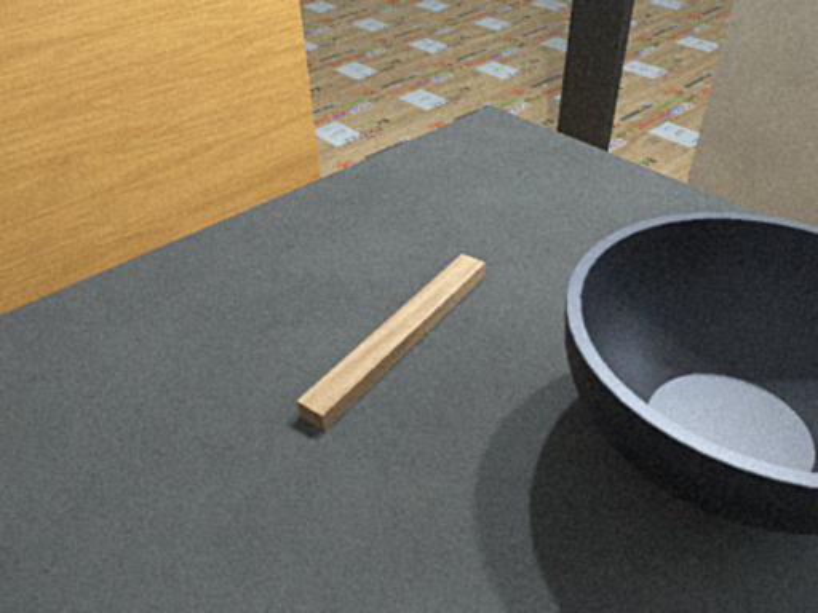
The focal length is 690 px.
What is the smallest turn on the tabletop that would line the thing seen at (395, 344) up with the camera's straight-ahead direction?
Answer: 37°
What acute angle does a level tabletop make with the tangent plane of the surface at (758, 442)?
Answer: 0°
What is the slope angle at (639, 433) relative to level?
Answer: 86°
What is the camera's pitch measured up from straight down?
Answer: 50°
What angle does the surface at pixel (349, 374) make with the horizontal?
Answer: 1°
